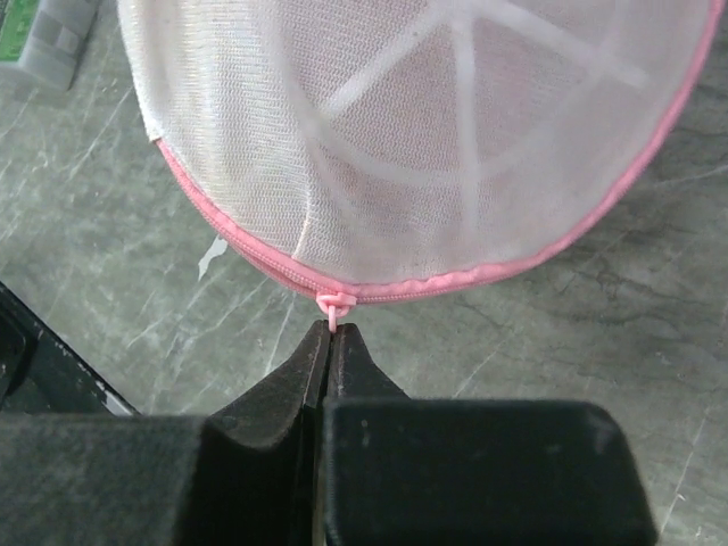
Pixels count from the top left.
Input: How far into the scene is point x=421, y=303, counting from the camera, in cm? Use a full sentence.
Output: Relative to the camera, point x=421, y=303 sits at a depth of 25.9 cm.
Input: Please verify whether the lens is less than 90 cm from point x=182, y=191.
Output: Yes.
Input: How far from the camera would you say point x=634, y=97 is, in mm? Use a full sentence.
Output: From the lens, point x=634, y=97 is about 137 mm away.
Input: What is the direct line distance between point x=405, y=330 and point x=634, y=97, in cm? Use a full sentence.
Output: Point x=634, y=97 lies at a distance from point x=405, y=330 of about 15.6 cm.
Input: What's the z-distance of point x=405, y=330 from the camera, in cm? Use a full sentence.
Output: The range from the camera to point x=405, y=330 is 26.0 cm.
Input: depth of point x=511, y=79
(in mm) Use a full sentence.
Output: The estimated depth of point x=511, y=79 from the camera is 130 mm.
